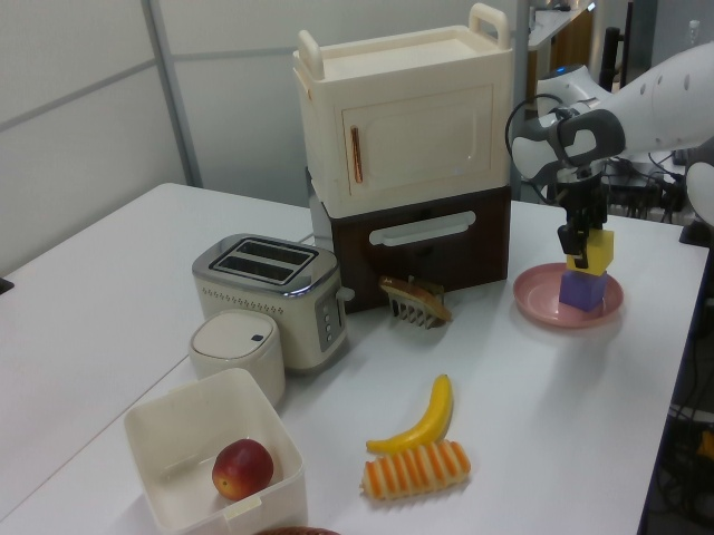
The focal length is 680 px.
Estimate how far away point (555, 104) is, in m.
1.063
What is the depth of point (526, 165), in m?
1.010
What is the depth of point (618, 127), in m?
0.818
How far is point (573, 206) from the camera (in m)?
1.156
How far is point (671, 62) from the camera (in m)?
0.748
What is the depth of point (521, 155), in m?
1.009
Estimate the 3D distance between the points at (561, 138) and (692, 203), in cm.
27.1
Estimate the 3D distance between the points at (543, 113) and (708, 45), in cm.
38.4
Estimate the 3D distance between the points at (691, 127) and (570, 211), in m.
0.444
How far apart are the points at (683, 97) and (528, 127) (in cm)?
29.8
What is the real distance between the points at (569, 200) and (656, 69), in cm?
39.4
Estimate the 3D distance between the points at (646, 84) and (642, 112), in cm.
3.1
